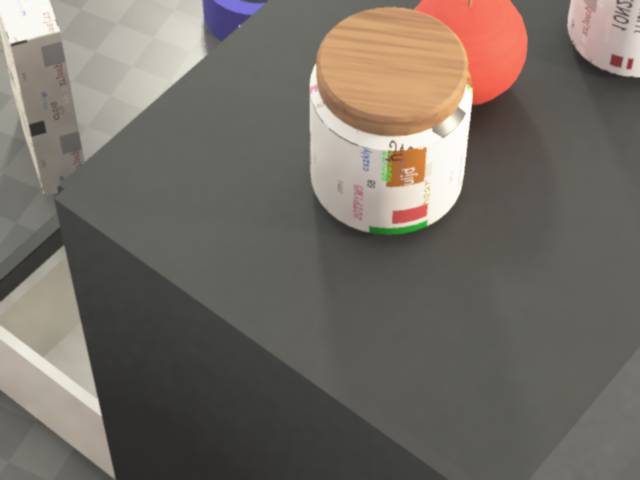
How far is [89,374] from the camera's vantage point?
129.5 cm

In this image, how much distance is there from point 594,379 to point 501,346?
0.164 ft

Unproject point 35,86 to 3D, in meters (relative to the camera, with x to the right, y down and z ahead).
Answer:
(-0.218, -0.118, 1.296)

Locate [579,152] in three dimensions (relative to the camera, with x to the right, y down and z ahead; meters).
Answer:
(0.144, -0.049, 0.941)

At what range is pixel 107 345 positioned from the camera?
1.023 meters

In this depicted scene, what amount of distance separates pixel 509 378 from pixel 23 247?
48.5 cm

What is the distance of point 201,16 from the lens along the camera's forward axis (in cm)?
152.2

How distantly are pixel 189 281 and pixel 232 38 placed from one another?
0.181m

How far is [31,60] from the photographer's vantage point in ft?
4.174

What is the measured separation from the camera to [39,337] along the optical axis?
1282mm

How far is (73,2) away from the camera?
1.532 m

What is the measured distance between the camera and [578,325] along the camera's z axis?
87.6 cm

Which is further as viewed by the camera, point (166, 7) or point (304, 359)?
point (166, 7)

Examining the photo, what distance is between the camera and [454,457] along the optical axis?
0.832 m

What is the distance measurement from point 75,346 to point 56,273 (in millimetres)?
83

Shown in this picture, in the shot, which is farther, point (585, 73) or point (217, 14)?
point (217, 14)
